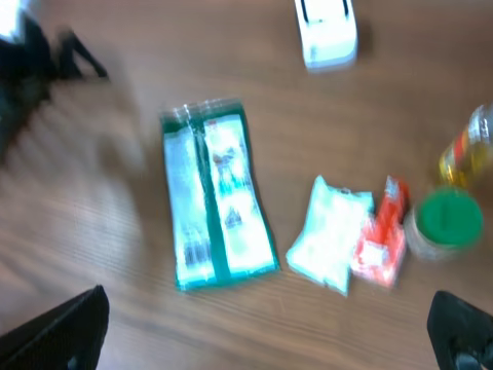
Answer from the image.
Along the gripper's pointing direction, how far is the fingertip plane from the green package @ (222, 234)?
[1] 71 inches
[2] 40 inches
[3] 13 inches
[4] 23 inches
[3] 13 inches
How far to go forward till I'm level with the packet @ (379, 252)?
[1] 3 inches
[2] 2 inches
[3] 6 inches
[4] 11 inches
[4] 11 inches
The barcode @ (196, 250) — how far ahead of the fingertips along the approach axis?
[1] 7 inches
[2] 4 inches
[3] 12 inches
[3] 12 inches
